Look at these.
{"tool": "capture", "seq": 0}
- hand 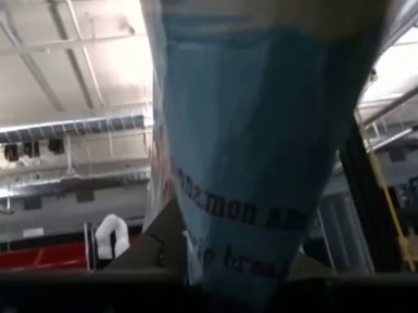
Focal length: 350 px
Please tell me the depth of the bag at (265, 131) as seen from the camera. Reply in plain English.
The range from the camera to the bag at (265, 131) is 0.05 m.
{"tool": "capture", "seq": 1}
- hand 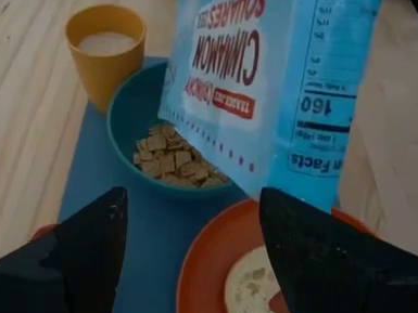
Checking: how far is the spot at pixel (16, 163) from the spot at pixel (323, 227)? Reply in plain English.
The 3D distance between the spot at pixel (16, 163) and the spot at pixel (323, 227) comes to 0.36 m.
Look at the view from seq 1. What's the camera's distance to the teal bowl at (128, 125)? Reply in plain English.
By my estimate, the teal bowl at (128, 125) is 0.35 m from the camera.
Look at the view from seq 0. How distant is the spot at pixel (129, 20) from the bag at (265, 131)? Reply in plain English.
The bag at (265, 131) and the spot at pixel (129, 20) are 3.07 m apart.
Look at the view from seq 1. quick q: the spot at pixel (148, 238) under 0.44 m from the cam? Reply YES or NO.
YES.
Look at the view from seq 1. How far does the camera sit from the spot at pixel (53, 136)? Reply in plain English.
The spot at pixel (53, 136) sits 0.38 m from the camera.
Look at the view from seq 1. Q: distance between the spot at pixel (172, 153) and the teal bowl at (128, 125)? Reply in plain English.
The vector from the spot at pixel (172, 153) to the teal bowl at (128, 125) has a length of 0.05 m.
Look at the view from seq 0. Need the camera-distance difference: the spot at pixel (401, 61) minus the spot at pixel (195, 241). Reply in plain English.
Relative to the camera, the spot at pixel (401, 61) is deeper than the spot at pixel (195, 241) by 3.84 m.
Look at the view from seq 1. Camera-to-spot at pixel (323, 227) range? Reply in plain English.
From where the picture was taken, the spot at pixel (323, 227) is about 0.08 m away.
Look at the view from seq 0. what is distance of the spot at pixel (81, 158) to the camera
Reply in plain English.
The spot at pixel (81, 158) is at a depth of 4.49 m.
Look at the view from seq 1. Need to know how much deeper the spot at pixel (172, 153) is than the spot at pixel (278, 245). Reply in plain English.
The extra depth of the spot at pixel (172, 153) over the spot at pixel (278, 245) is 0.26 m.
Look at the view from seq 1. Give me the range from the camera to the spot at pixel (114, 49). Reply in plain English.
Looking through the camera, the spot at pixel (114, 49) is about 0.35 m away.
